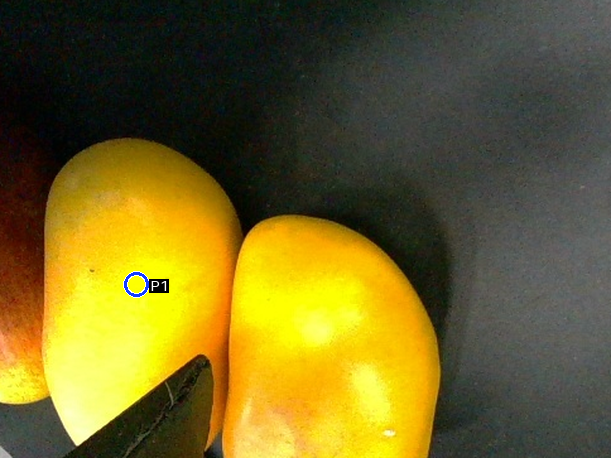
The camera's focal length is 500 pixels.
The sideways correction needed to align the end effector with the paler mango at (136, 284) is 6.8 centimetres left.
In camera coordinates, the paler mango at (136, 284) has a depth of 12.4 centimetres.
